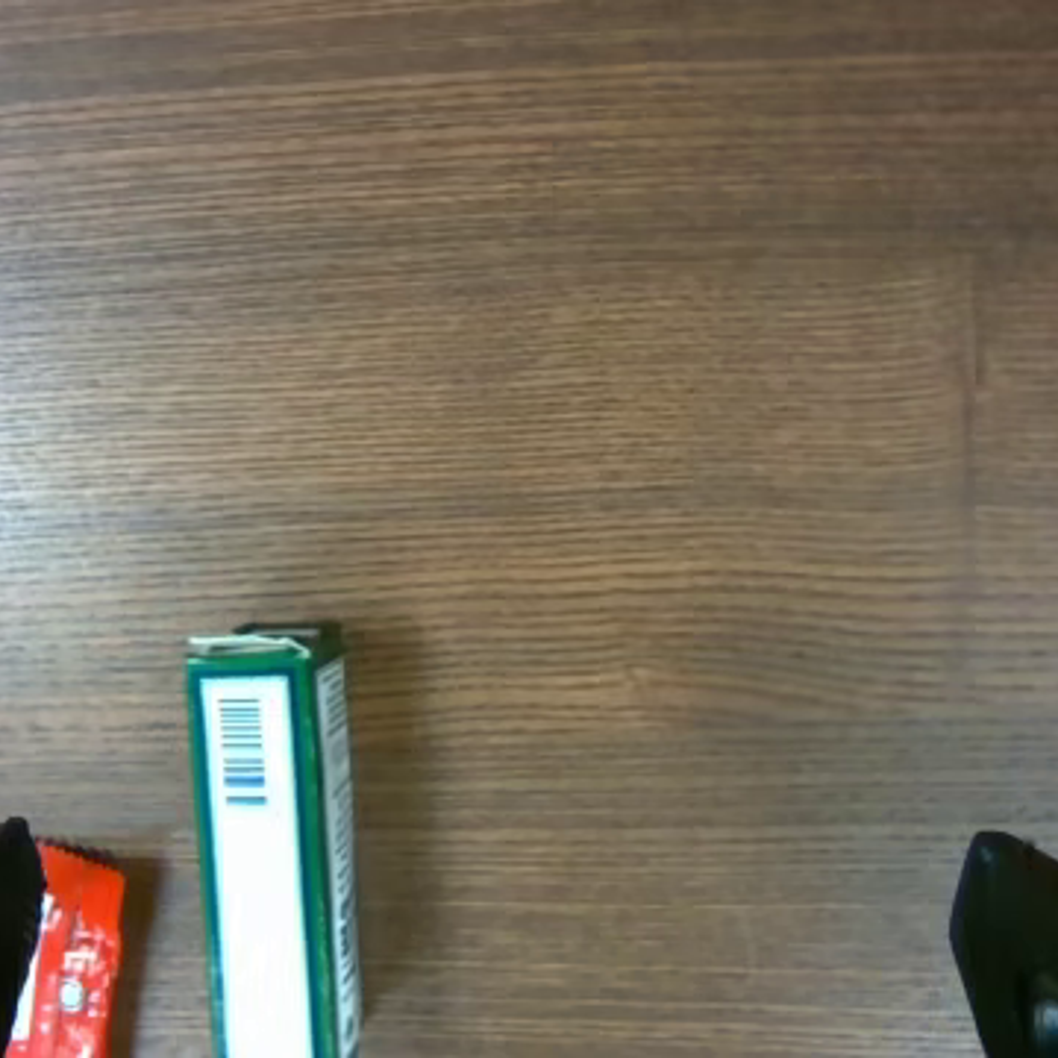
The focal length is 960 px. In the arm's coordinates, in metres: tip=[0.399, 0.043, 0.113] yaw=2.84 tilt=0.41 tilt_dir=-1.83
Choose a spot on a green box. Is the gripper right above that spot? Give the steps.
Green box: pixel (265, 695)
Where the gripper would land: (507, 671)
Gap right in the picture ~ -0.047 m
Gap up in the picture ~ 0.000 m
Picture right, in the arm's axes = (cos(yaw), sin(yaw)) = (cos(2.84), sin(2.84)) = (-0.955, 0.297)
Picture up, in the arm's axes = (-sin(yaw), cos(yaw)) = (-0.297, -0.955)
Move = gap right * picture right + gap up * picture up = -0.047 * (-0.955, 0.297) + 0.000 * (-0.297, -0.955) = (0.045, -0.014) m
Target = tip + move = (0.399, 0.043) + (0.045, -0.014) = (0.444, 0.029) m
Distance to move = sqrt(0.045**2 + (-0.014)**2) = 0.047 m
Lined up (within 0.02 m)? 0.047 >= 0.02, so no
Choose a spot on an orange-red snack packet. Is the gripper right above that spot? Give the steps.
Orange-red snack packet: pixel (66, 1009)
Where the gripper would land: (507, 671)
Gap right in the picture ~ -0.099 m
Gap up in the picture ~ -0.077 m
Picture right, in the arm's axes = (cos(yaw), sin(yaw)) = (cos(2.84), sin(2.84)) = (-0.955, 0.297)
Picture up, in the arm's axes = (-sin(yaw), cos(yaw)) = (-0.297, -0.955)
Move = gap right * picture right + gap up * picture up = -0.099 * (-0.955, 0.297) + (-0.077) * (-0.297, -0.955) = (0.117, 0.044) m
Target = tip + move = (0.399, 0.043) + (0.117, 0.044) = (0.516, 0.087) m
Distance to move = sqrt(0.117**2 + 0.044**2) = 0.125 m
Lined up (within 0.02 m)? 0.125 >= 0.02, so no
